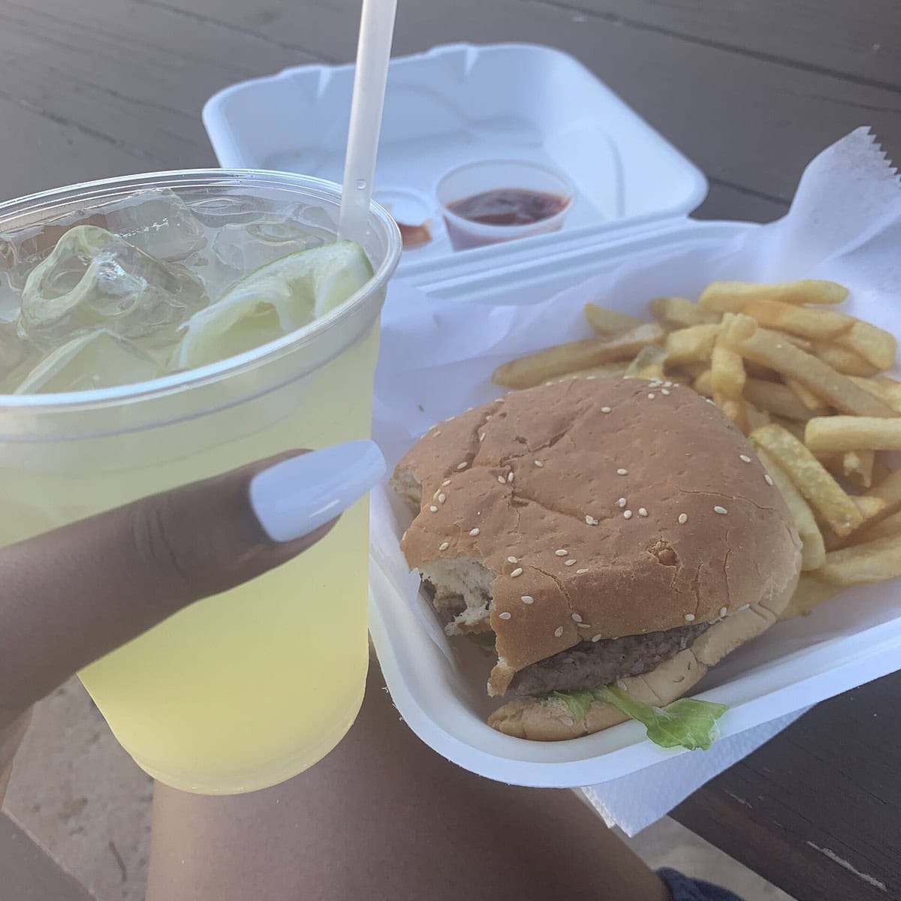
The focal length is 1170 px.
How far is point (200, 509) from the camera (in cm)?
20.4
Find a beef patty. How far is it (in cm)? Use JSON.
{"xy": [604, 661], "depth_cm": 31.2}
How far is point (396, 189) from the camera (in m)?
0.536
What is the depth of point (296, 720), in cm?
26.7
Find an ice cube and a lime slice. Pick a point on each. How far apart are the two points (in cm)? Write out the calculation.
Ice cube: at (106, 290), depth ≈ 23.4 cm
Lime slice: at (274, 302), depth ≈ 22.9 cm
Difference in the image plane ≈ 3.4 cm
Depth difference = 23.4 − 22.9 = 0.5 cm
Straight-line distance = √(difference in the image plane² + depth difference²) = √(3.4² + 0.5²) = 3.4 cm
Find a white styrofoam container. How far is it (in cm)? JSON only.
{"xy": [463, 131], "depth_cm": 57.6}
